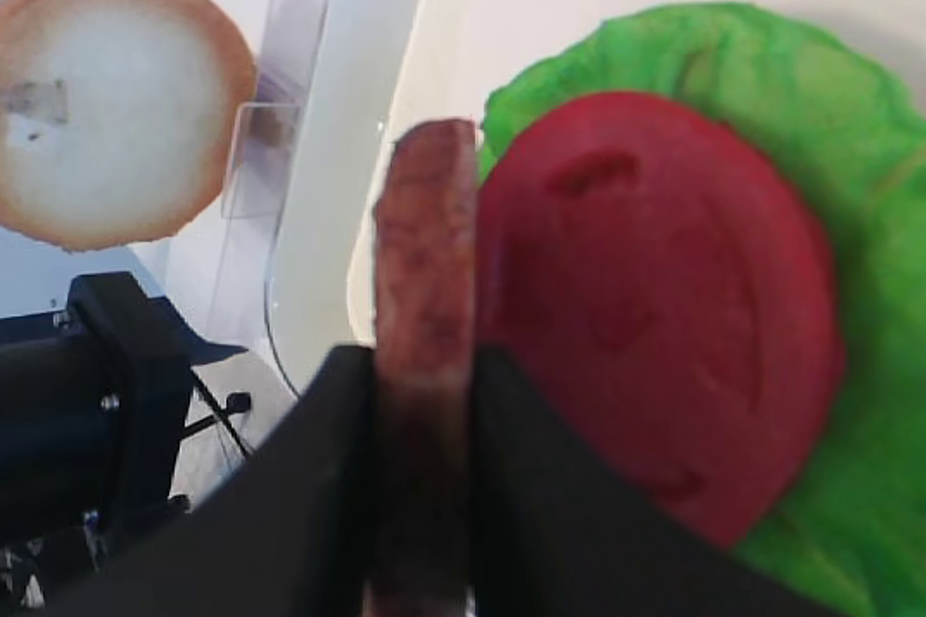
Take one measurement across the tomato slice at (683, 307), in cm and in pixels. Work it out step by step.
True span ≈ 7.7 cm
Endpoints: (513, 142), (816, 436)
Span in pixels = sqrt((816 - 513)^2 + (436 - 142)^2) = 422 px
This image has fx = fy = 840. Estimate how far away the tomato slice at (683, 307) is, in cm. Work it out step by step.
Distance = focal length * true span / span in pixels = 840 * 7.7 / 422 = 15.3 cm
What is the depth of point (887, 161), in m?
0.126
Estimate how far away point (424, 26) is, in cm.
23.8
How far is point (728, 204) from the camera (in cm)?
13.7
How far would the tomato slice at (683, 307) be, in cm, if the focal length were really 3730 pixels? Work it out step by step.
Distance = focal length * true span / span in pixels = 3730 * 7.7 / 422 = 68.1 cm
